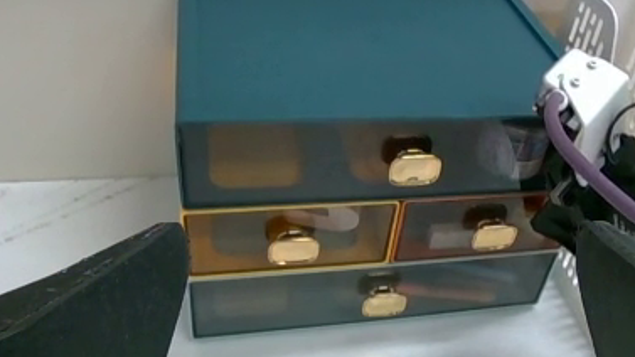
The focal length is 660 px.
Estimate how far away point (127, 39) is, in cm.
60.5
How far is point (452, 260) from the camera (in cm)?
57.3
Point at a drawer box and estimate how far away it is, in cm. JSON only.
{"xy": [470, 226], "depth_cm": 55.2}
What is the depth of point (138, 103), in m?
0.650
